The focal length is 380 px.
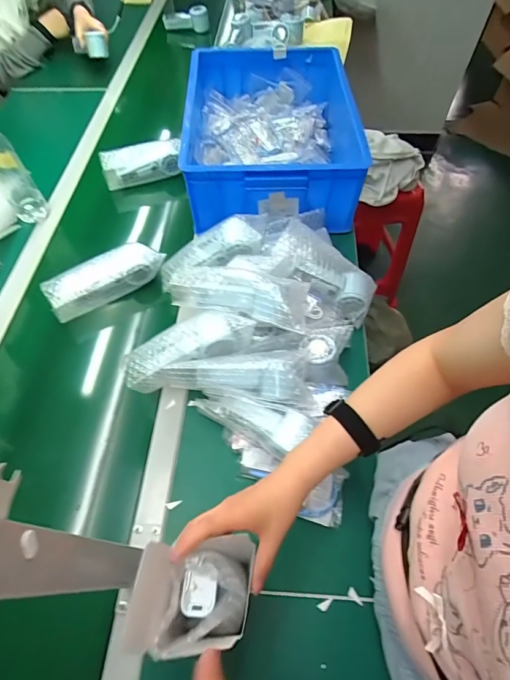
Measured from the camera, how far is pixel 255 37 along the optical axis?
42.58 inches

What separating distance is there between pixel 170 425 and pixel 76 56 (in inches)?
48.76

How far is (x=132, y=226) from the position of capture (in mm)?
1012

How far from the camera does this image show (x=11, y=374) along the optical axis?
75.8cm

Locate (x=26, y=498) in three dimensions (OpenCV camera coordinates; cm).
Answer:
(-41.2, 28.8, 69.6)

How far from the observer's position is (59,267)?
95.4 centimetres

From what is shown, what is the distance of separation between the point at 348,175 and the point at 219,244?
0.264 metres

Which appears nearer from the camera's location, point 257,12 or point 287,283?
point 287,283

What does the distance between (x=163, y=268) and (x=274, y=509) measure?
0.483 meters

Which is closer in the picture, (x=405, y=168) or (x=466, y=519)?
(x=466, y=519)

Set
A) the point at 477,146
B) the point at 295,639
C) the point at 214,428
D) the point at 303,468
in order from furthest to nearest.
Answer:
the point at 477,146
the point at 214,428
the point at 295,639
the point at 303,468

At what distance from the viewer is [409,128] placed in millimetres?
2169

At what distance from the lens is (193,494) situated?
0.545 metres

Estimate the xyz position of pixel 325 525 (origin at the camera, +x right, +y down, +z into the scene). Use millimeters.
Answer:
(96, 251, 516)

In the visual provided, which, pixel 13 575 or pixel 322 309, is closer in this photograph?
pixel 13 575

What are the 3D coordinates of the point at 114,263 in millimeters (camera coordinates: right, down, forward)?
(-256, -139, 698)

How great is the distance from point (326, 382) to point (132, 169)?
674 millimetres

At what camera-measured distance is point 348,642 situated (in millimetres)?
454

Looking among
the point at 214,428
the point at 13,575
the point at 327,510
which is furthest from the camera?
the point at 214,428

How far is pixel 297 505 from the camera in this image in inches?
14.61

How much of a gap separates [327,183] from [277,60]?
0.413 m

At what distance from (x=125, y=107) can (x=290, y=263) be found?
1072 millimetres

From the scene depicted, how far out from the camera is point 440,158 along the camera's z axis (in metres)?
2.009
